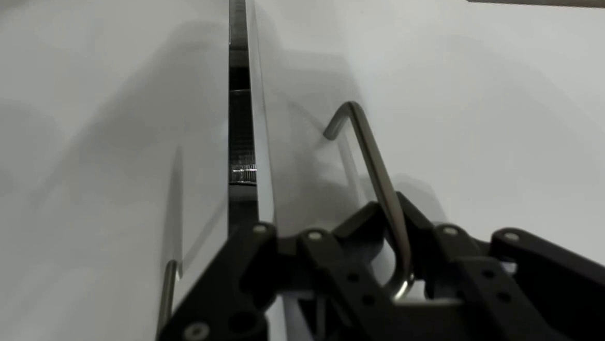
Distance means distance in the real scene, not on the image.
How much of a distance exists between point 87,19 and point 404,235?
60.2 cm

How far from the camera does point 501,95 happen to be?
0.524 m

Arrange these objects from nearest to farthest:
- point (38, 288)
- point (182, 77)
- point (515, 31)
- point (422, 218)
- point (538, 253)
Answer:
point (538, 253)
point (422, 218)
point (38, 288)
point (182, 77)
point (515, 31)

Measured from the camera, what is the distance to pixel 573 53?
647 millimetres

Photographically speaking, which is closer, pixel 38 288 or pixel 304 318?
pixel 304 318

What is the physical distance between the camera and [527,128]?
1.565 ft

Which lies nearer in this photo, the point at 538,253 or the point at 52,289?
the point at 538,253

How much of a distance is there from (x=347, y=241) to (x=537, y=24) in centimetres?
79.9

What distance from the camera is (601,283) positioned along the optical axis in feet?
0.321

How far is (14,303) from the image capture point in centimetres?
27.2

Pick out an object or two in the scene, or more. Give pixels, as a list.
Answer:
- metal bar handle (375,161)

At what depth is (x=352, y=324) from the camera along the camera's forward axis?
0.084 meters

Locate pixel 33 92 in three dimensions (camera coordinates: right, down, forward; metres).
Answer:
(-0.301, -0.088, 0.437)

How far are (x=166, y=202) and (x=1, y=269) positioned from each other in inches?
4.89

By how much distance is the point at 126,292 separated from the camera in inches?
11.19

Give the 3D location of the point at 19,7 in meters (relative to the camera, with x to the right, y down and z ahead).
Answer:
(-0.415, -0.240, 0.573)

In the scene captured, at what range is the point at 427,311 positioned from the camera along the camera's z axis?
0.298 feet

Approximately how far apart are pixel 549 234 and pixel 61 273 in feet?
1.390
